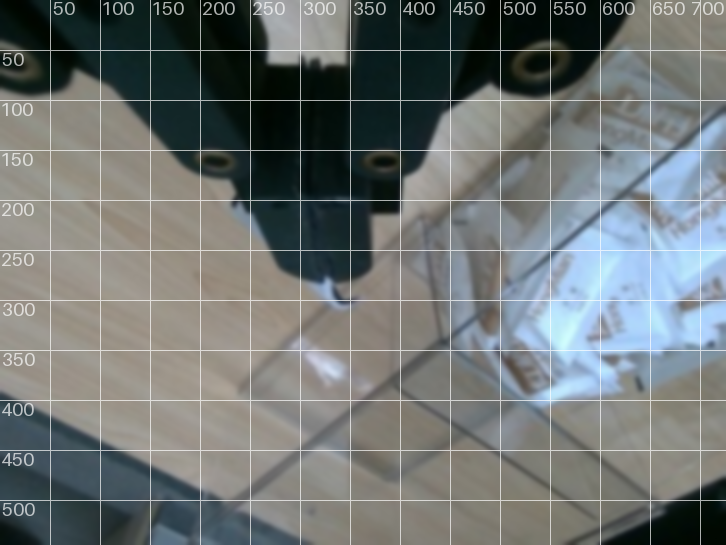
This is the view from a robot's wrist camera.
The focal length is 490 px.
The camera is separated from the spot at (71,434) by 1.260 m.
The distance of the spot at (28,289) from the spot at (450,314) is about 0.271 m.
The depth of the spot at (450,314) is 0.194 m.
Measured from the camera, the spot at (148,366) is 0.343 m away.
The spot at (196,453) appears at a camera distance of 0.391 m.
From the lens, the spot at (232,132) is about 0.066 m away.
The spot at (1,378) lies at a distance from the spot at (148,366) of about 0.112 m.
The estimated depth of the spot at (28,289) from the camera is 0.311 m.
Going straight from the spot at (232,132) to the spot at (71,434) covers 1.462 m.
